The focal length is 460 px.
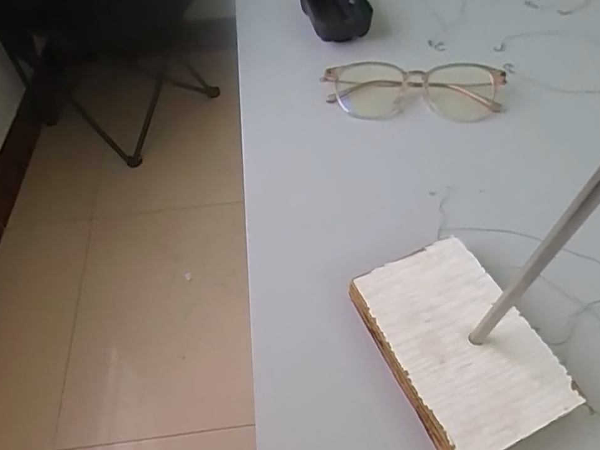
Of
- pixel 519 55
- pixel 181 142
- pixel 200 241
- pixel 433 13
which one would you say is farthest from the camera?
pixel 181 142

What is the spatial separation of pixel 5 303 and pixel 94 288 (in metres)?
0.196

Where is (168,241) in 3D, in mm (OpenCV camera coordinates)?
(-318, 40, 1111)

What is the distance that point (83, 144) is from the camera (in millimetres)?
1231

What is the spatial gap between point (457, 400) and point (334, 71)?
248 mm

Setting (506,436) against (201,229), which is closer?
(506,436)

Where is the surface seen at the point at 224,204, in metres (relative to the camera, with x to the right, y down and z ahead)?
(-0.197, -0.053, 1.204)

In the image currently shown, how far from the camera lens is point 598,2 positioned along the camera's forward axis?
426mm

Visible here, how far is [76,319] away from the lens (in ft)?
3.666

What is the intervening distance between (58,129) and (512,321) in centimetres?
126.3

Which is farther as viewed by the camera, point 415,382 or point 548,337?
point 548,337

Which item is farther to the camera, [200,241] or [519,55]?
[200,241]

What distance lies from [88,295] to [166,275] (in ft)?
0.683

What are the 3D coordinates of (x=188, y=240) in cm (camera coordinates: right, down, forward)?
(-26.8, 3.8, 110.1)

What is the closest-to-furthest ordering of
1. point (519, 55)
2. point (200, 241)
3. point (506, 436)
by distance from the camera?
point (506, 436), point (519, 55), point (200, 241)

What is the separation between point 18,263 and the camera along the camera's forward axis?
1.097 meters

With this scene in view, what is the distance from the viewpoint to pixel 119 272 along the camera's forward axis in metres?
1.133

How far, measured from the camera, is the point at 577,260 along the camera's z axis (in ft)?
0.892

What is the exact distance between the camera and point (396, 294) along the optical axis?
0.244 meters

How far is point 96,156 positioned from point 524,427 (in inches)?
49.63

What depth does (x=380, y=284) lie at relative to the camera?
0.247m

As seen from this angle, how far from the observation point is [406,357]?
0.734ft

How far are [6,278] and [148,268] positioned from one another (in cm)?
33.4
